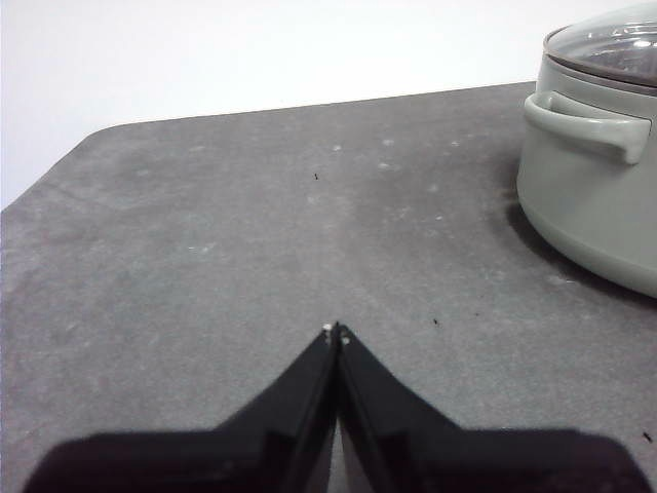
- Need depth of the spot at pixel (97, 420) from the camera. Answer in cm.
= 26.4
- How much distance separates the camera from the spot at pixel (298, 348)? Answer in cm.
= 29.6
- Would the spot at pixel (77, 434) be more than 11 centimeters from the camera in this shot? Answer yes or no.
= Yes.
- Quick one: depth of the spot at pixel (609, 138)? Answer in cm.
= 24.7
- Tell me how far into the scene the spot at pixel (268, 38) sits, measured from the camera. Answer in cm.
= 71.1
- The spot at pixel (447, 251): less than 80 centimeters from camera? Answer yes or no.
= Yes.
